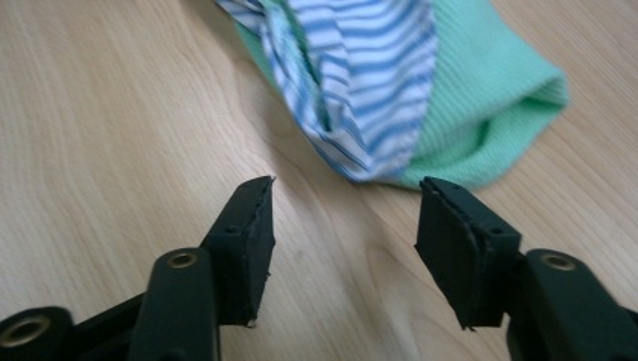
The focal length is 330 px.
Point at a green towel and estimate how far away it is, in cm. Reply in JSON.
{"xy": [498, 100], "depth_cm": 12.7}
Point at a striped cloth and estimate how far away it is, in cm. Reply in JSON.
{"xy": [351, 48], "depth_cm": 13.3}
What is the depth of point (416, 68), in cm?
13.1
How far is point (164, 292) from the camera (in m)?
0.056
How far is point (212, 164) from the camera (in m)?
0.124
